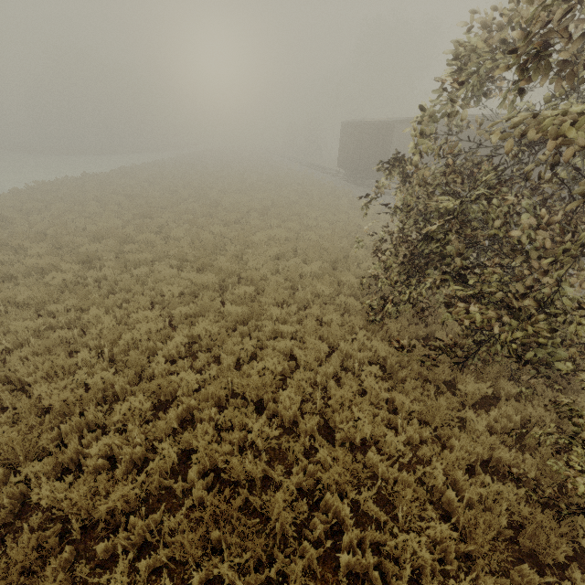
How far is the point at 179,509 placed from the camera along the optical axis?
421 cm

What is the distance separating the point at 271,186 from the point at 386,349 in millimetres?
21084

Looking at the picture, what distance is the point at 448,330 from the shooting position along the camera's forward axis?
7891mm

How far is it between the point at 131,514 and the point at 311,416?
3055 mm

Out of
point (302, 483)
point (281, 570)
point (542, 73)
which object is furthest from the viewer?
point (302, 483)

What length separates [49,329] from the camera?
759 centimetres

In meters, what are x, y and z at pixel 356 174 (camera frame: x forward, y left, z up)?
(25.02, -5.51, 10.12)

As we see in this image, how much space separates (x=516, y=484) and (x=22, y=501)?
24.6ft

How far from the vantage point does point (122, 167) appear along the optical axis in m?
32.1

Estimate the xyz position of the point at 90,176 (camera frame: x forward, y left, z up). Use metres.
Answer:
(25.59, 17.64, 10.12)

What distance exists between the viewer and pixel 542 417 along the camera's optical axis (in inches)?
209

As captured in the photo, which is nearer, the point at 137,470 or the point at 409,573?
the point at 409,573

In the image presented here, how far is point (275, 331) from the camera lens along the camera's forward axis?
7699mm

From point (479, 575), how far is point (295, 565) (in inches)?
87.7

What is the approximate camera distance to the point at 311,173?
1286 inches

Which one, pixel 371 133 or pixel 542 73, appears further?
pixel 371 133

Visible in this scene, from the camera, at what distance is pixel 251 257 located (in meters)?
11.3

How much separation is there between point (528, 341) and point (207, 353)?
6.39 m

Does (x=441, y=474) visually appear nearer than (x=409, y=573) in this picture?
No

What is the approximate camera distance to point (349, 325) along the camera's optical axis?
8.08m

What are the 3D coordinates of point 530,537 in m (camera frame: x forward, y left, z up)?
(3.94, -3.20, -3.30)

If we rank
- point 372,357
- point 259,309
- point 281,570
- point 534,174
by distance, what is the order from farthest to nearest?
point 534,174 > point 259,309 > point 372,357 > point 281,570
